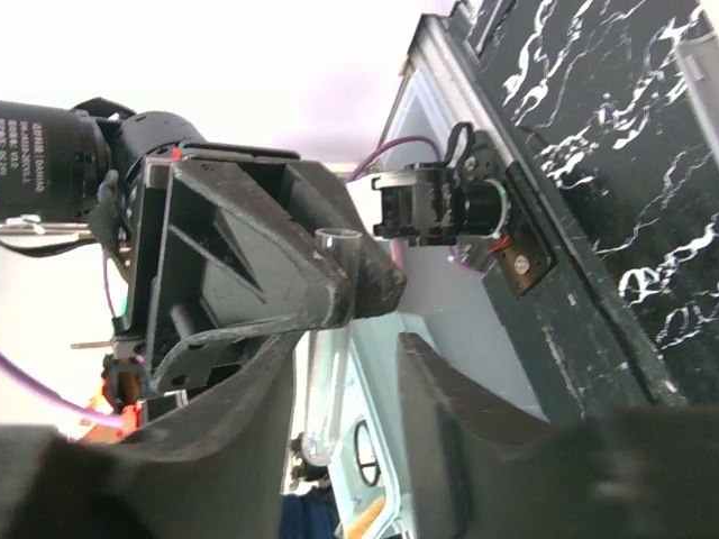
Looking at this photo, is the tube @ (328, 376) or point (666, 421) farther from where the picture was taken?
The tube @ (328, 376)
camera distance: point (70, 198) less than point (160, 254)?
Nope
How far is point (408, 353) from where the picture was taken (centimeters)?
11.9 centimeters
How far from the camera would you say point (32, 291) is (centimeters)?
265.5 centimeters
How distant is the tube @ (328, 376) from point (32, 291) (centimeters)?
309.4 centimeters
Point (266, 239) — depth (centimeters)?
14.5 centimeters
